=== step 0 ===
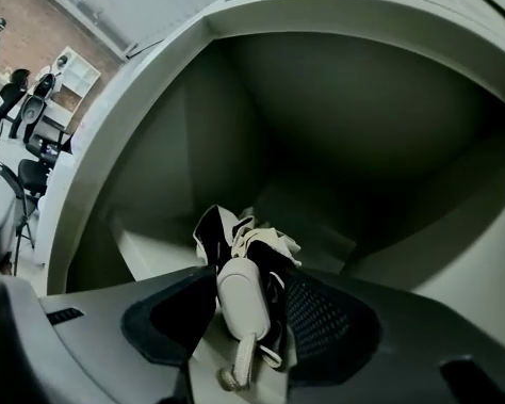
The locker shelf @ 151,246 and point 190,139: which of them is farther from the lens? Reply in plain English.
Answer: That's point 190,139.
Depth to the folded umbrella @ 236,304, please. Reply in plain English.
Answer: I'd say 3.6 inches.
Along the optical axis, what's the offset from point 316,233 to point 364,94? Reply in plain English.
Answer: My estimate is -10.8 inches.
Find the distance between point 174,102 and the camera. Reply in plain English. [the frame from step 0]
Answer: Its depth is about 5.9 inches.
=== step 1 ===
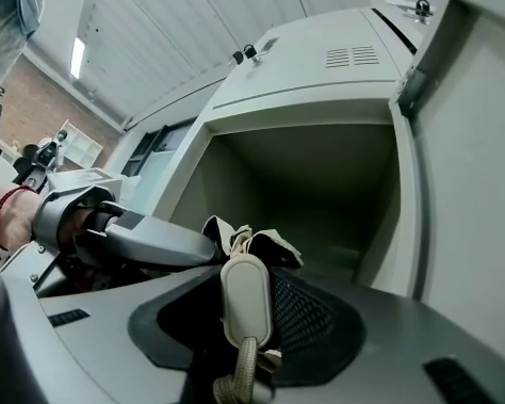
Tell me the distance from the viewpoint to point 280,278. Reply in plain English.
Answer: The camera is 3.7 inches from point 280,278.
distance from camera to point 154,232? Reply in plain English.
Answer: It's about 3.6 inches away.
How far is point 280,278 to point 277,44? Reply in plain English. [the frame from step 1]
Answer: About 16.3 inches, straight-line.
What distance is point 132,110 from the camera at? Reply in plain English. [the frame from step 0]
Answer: About 4.0 inches.
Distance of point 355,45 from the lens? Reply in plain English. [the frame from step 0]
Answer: Close to 2.7 inches.
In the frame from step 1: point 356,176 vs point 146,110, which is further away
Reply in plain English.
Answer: Point 146,110, it's more distant.
